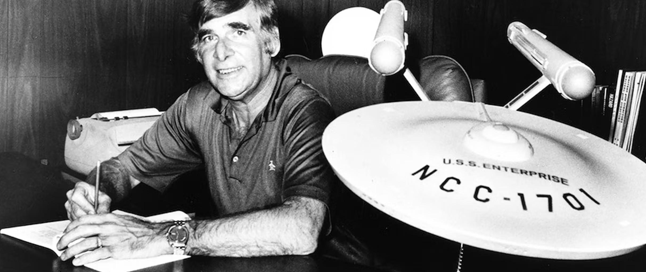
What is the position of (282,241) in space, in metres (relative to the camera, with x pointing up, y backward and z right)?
(-0.20, -1.34, -0.08)

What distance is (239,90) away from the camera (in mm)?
1739

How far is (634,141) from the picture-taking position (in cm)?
206

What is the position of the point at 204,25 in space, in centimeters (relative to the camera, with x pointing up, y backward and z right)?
(28, -176, -30)

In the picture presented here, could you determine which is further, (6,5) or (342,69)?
(6,5)

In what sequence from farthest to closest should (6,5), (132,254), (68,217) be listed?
(6,5)
(68,217)
(132,254)

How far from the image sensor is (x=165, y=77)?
245cm

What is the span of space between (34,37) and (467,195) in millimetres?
1785

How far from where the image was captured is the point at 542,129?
93 cm

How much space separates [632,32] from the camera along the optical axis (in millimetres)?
2432

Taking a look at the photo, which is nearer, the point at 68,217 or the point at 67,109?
the point at 68,217

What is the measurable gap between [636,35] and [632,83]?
1.53ft

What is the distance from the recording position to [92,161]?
2020 mm

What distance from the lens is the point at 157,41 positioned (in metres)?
2.40

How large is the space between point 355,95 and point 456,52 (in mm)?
1705

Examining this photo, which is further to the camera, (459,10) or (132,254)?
(459,10)

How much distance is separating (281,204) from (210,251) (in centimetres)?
18

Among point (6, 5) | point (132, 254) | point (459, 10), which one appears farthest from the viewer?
point (459, 10)

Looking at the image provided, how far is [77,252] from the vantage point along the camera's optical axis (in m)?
1.20

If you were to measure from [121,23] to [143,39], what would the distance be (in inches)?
3.7

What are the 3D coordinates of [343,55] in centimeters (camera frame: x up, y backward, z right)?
(21, -181, 5)

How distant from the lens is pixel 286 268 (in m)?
1.16

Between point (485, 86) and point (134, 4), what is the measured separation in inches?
46.7
